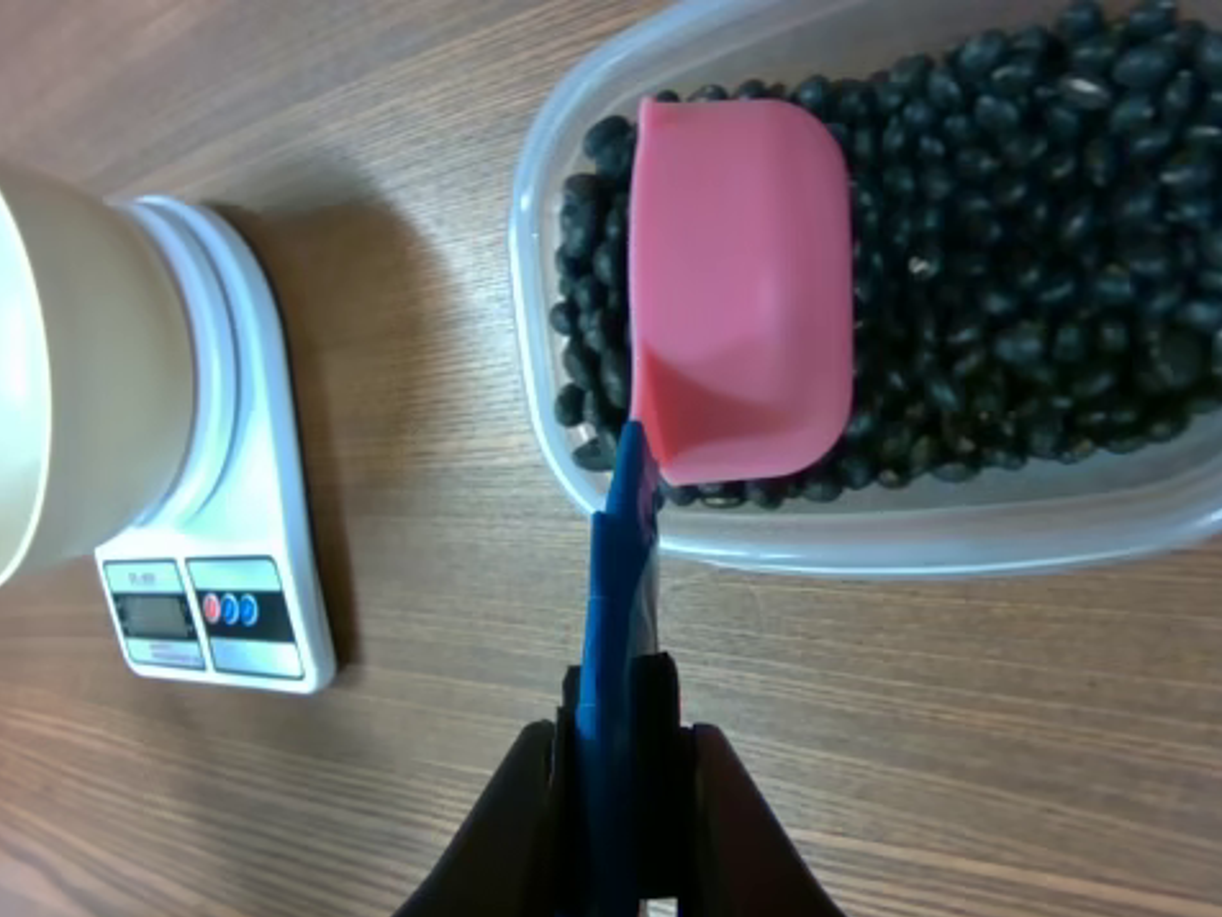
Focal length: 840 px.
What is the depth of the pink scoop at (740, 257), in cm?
14.4
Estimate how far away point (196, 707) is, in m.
0.423
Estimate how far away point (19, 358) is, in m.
0.373
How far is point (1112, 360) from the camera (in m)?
0.171
